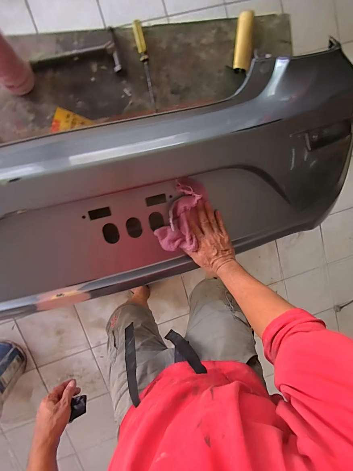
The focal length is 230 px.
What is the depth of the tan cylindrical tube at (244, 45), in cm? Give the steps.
Opposite edges: (247, 10), (241, 70)
Real size across the view ≈ 15.7 cm
Size in pixels = √((247 - 241)² + (70 - 10)²) = 60 px
Depth = focal length · real size / size in pixels = 230 · 15.7 / 60 = 60.2 cm
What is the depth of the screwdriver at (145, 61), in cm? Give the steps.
Opposite edges: (135, 20), (156, 111)
Real size across the view ≈ 23.4 cm
Size in pixels = √((156 - 135)² + (111 - 20)²) = 93 px
Depth = focal length · real size / size in pixels = 230 · 23.4 / 93 = 57.9 cm
